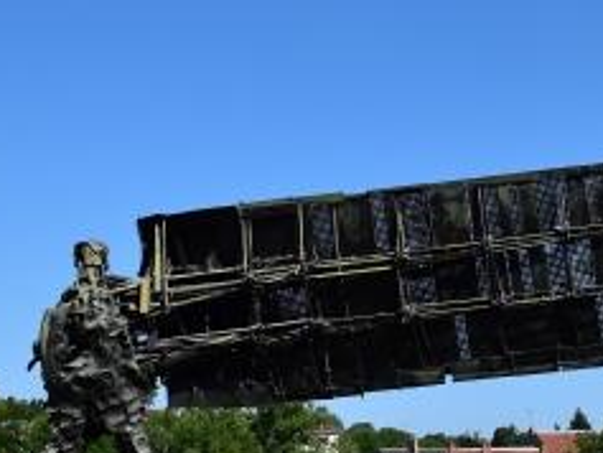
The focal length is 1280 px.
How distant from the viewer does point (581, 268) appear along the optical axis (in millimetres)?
18576

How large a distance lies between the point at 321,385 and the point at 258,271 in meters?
2.10

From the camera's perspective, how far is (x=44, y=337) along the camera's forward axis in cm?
1847

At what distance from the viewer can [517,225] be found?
737 inches

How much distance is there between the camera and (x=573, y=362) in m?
18.9

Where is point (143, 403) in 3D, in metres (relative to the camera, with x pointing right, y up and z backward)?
(-2.29, -2.58, -18.91)

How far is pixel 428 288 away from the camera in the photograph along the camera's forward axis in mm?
19223

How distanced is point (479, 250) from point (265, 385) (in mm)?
4114

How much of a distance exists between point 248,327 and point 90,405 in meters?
2.71

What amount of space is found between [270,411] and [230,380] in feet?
197

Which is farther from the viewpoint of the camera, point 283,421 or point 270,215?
point 283,421

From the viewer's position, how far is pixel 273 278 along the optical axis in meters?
19.4

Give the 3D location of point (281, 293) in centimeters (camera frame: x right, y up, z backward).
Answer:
(-30, -104, -1974)

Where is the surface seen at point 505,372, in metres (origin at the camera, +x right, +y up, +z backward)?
(3.06, -2.20, -19.15)

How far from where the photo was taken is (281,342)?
1955 cm

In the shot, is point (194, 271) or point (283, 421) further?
point (283, 421)

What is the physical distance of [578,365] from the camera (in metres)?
18.9

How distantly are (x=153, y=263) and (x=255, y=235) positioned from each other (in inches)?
64.2

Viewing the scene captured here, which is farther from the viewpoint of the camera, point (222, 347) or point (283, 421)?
point (283, 421)

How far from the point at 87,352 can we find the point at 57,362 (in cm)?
44

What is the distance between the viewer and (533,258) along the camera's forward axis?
18.7 meters
